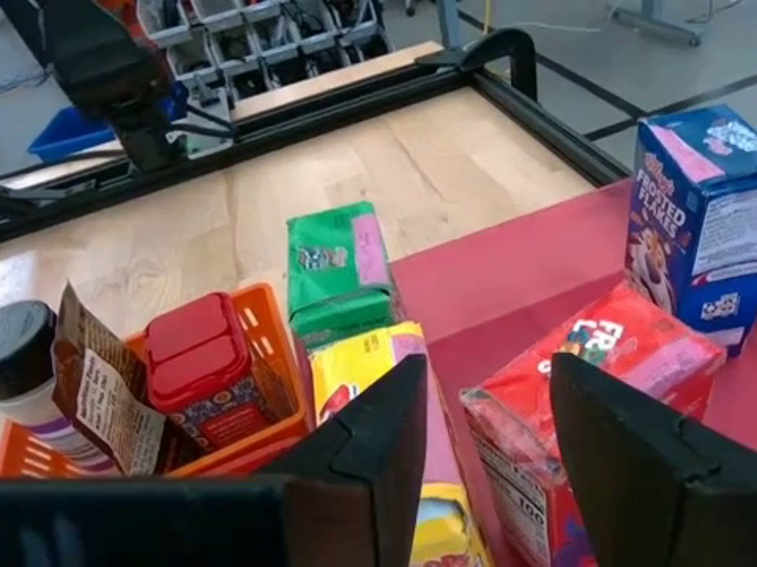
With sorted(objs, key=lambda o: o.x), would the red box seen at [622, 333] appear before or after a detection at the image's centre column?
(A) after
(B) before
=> (A)
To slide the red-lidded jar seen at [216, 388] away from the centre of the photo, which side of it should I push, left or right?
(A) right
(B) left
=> (A)
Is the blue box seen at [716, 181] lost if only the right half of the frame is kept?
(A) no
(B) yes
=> (A)
